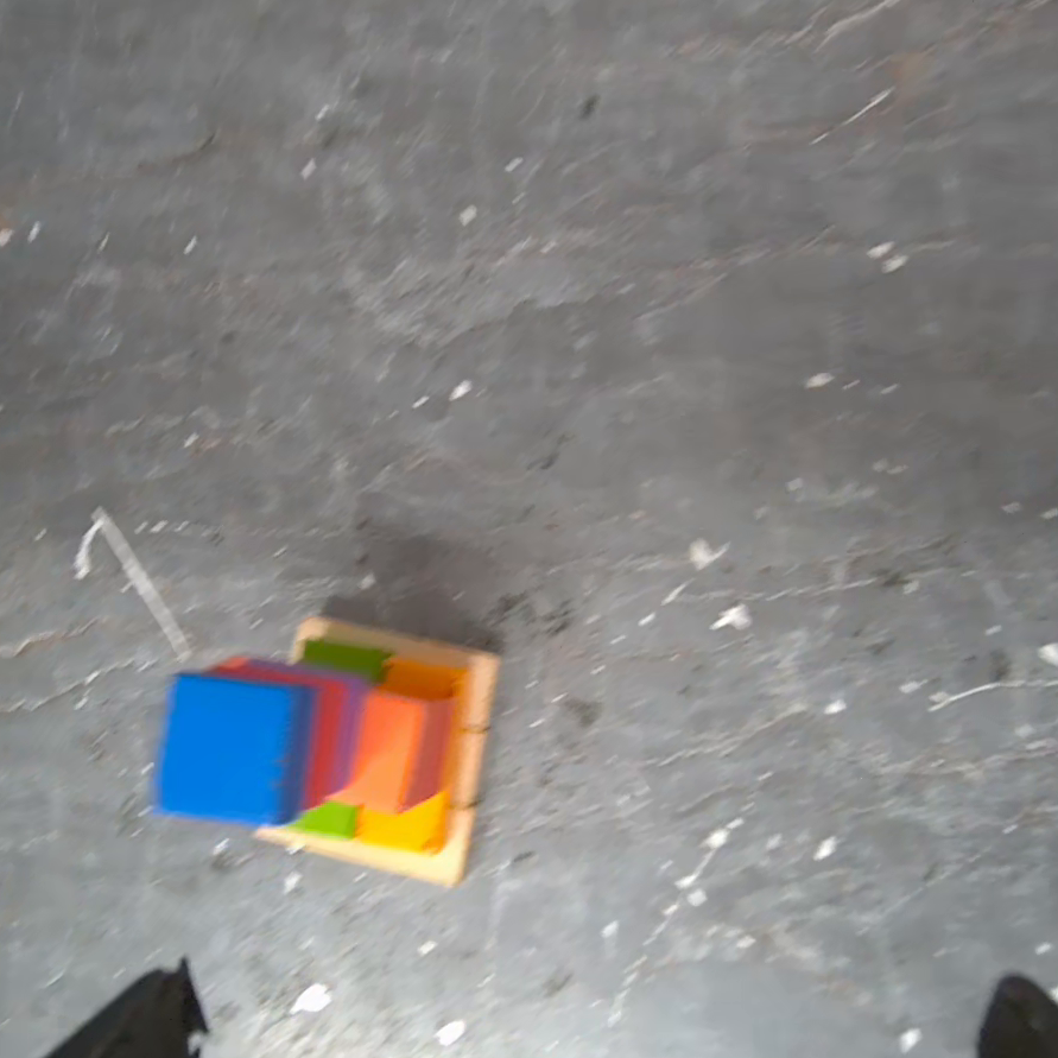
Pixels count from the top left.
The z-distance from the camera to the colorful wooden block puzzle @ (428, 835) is 26 centimetres.
